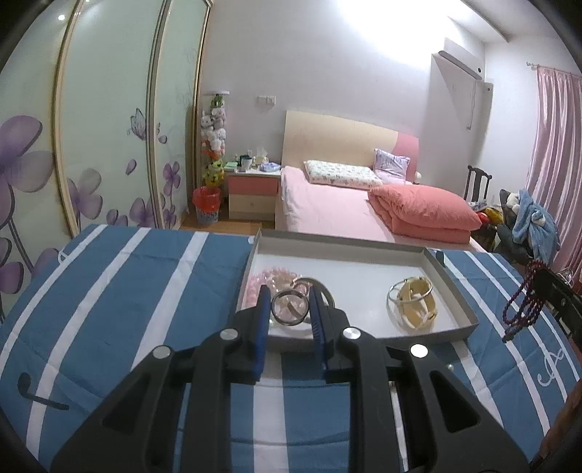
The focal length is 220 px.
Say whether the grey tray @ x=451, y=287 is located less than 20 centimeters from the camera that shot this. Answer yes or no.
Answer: No.
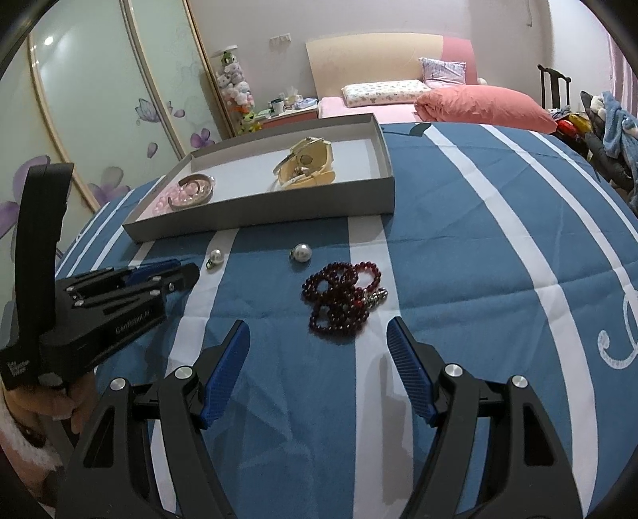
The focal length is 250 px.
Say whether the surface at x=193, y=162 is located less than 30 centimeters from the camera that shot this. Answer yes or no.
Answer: No.
